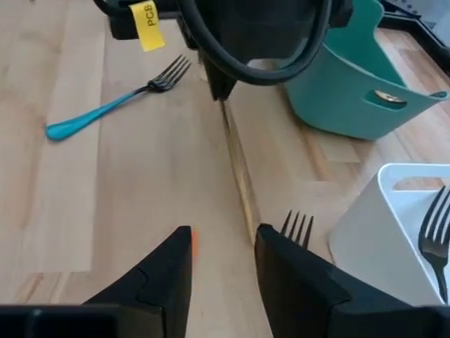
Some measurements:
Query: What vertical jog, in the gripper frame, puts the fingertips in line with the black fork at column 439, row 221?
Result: Down by 7.0 centimeters.
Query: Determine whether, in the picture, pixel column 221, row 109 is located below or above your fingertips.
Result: Above.
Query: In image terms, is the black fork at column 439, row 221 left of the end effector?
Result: No.
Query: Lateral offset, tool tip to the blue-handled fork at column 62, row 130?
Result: Left by 13.1 centimeters.
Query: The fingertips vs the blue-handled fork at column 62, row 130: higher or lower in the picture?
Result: Lower.
